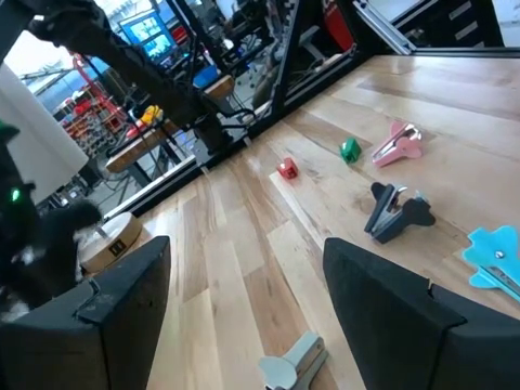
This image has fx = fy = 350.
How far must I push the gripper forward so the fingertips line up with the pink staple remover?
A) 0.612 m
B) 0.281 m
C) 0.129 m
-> B)
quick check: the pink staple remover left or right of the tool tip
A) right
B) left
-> A)
